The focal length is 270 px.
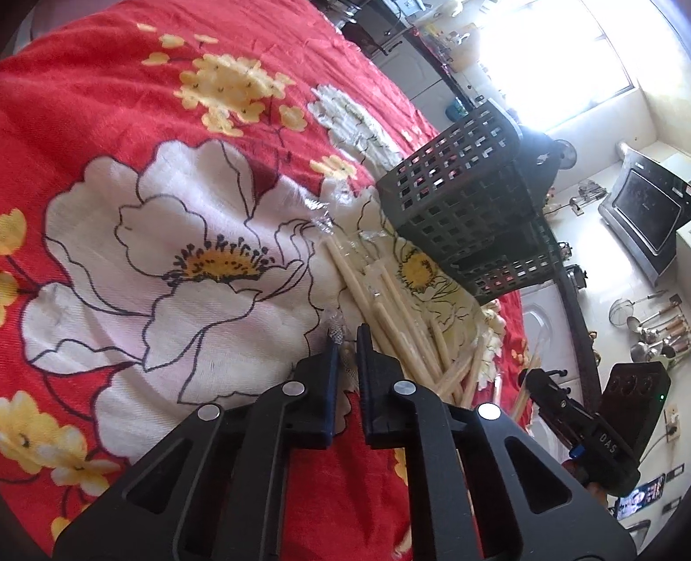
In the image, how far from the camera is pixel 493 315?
0.31m

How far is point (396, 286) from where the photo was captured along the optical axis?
172 millimetres

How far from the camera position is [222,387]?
0.08m

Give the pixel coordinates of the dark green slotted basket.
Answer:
(466, 212)

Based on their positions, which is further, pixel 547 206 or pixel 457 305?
pixel 547 206

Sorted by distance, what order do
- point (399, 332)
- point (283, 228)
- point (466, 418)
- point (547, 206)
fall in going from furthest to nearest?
point (547, 206) > point (399, 332) > point (283, 228) > point (466, 418)

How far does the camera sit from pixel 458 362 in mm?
198

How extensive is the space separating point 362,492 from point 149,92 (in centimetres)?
22.1

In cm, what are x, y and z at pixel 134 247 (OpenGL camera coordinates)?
(-7.0, 1.0, -7.0)

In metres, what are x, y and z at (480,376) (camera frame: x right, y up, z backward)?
(0.138, -0.099, -0.242)

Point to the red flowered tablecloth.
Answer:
(124,101)

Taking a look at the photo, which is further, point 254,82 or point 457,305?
point 457,305

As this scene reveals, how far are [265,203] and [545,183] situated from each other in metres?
0.27

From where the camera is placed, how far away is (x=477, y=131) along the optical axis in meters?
0.16

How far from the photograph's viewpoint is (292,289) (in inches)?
4.55

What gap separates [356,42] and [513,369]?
177.8cm

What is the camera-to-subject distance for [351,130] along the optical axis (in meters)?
0.21

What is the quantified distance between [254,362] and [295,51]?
0.931 feet

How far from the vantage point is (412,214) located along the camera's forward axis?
0.18m
